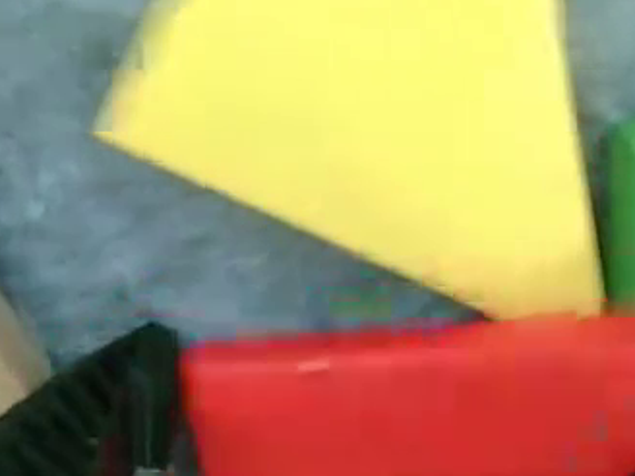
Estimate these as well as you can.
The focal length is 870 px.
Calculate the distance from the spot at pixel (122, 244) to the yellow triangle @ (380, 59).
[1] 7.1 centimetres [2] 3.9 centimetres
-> [2] 3.9 centimetres
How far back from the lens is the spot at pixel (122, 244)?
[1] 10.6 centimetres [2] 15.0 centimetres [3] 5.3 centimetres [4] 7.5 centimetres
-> [1] 10.6 centimetres
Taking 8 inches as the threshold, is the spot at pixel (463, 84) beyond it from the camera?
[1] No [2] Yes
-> [1] No
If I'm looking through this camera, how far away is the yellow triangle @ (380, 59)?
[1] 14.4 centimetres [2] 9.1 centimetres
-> [2] 9.1 centimetres
